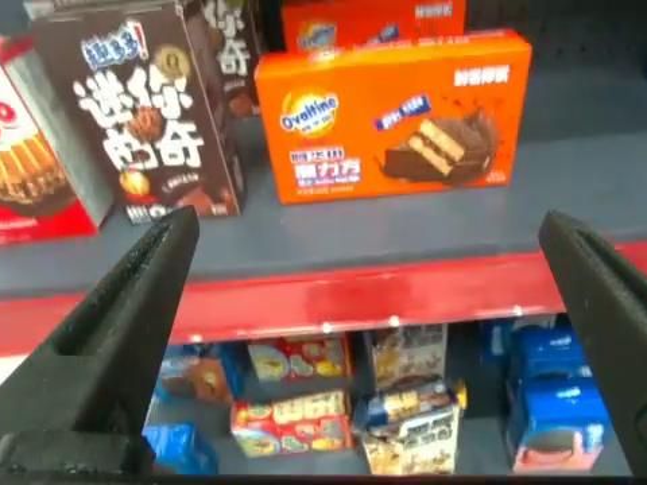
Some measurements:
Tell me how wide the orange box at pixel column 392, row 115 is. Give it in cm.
Approximately 10.4 cm.
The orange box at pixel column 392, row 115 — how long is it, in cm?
Approximately 17.1 cm.
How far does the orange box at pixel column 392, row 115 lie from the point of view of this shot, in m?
Approximately 0.295 m.
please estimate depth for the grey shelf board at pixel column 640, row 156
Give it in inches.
Approximately 13.8 in.
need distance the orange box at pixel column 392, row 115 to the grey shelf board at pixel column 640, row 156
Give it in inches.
Approximately 8.3 in.
